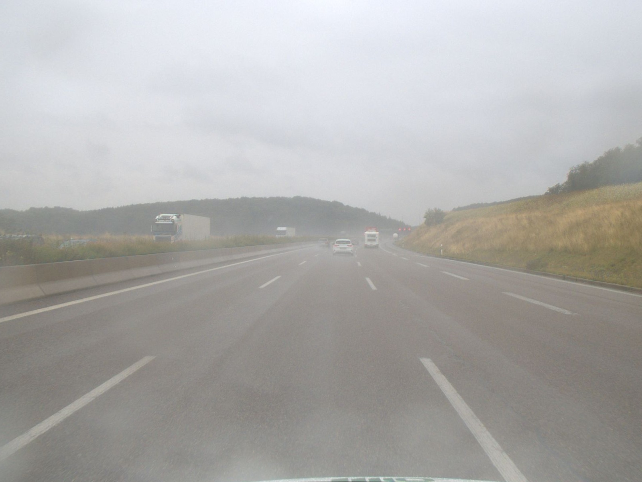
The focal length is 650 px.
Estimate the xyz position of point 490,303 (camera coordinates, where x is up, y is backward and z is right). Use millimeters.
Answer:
(-1441, -15579, 4125)

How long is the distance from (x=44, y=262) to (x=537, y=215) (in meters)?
44.7

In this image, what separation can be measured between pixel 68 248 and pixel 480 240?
1869 inches

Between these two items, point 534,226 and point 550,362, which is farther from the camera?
point 534,226

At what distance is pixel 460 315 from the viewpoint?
13.3 m

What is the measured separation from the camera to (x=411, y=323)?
12.0 metres

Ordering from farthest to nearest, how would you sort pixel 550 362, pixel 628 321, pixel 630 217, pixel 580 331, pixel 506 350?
pixel 630 217 → pixel 628 321 → pixel 580 331 → pixel 506 350 → pixel 550 362

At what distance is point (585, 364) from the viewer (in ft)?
26.2

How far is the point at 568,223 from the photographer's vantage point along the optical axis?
43.9 m

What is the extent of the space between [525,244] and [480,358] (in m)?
41.4

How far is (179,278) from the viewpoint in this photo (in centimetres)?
2507

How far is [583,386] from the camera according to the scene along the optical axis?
22.6ft

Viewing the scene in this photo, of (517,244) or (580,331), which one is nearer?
(580,331)

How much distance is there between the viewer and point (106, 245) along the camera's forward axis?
22.1 m

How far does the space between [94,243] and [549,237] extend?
32760 millimetres

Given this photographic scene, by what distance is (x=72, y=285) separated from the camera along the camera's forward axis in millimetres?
18075

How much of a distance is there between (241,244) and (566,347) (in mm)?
40698

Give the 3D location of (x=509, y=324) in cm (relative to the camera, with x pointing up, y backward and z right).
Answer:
(-145, -1175, 347)

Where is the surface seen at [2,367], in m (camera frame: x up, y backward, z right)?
(-1.46, -8.03, -3.86)

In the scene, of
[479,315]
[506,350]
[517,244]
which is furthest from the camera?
[517,244]

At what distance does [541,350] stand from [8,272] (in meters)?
11.5

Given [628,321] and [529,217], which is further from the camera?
[529,217]

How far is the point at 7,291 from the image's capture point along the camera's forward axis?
47.8 feet
